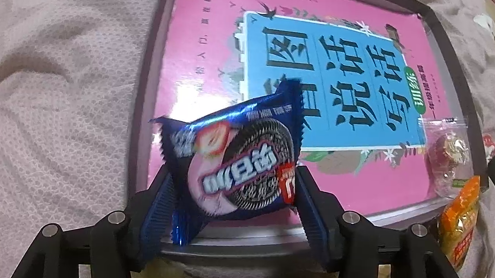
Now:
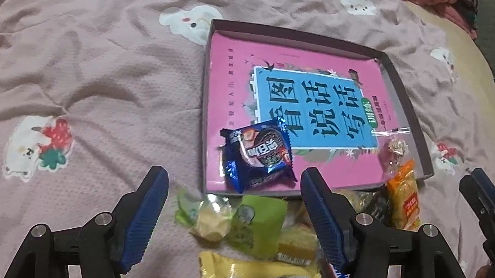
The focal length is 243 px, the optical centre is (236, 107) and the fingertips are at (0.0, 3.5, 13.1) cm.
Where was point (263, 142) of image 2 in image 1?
[245, 154]
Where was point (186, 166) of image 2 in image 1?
[120, 180]
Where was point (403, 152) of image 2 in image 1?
[462, 160]
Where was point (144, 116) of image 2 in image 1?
[74, 95]
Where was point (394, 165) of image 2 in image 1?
[449, 179]
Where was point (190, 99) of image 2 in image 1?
[133, 67]
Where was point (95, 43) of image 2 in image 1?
[29, 2]
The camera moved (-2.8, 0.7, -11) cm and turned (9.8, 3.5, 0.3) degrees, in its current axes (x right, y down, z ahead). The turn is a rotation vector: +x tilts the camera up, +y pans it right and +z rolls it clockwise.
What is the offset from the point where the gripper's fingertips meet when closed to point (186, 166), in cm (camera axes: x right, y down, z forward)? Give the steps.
Same point in image 1: (120, 180)
Lens distortion: too large to triangulate
Depth: about 22.1 cm
Right of the camera: about -4.7 cm
Down from the camera: about 5.6 cm
Offset = (right, down, depth) - fingertips = (-4.7, 5.6, 22.1) - (0.0, 3.5, 13.1) = (-4.7, 2.1, 9.0) cm
Would closing now pinch that exact spot? no
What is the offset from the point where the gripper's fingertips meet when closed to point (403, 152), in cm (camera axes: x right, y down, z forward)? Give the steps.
Same point in image 1: (462, 160)
Lens distortion: noticeable, but triangulation still works here
Without the rotation = (462, 160) rotated by (-9.8, -3.5, -0.3) degrees = (447, 200)
Parallax in y = 200 - 152 = 48 px
Pixels from centre = 200 - 107 = 93 px
Depth = (focal length * move down - pixels from centre * move ahead) / parallax = (243 * 0.7 - 93 * (-11)) / 48 = (170.1 - (-1023)) / 48 = 1193.1 / 48 = 24.9 cm
Right of the camera: about 20.9 cm
Down from the camera: about 5.7 cm
Offset = (right, down, depth) - fingertips = (20.9, 5.7, 24.9) - (0.0, 3.5, 13.1) = (20.9, 2.2, 11.8) cm
Would closing now pinch that exact spot? no
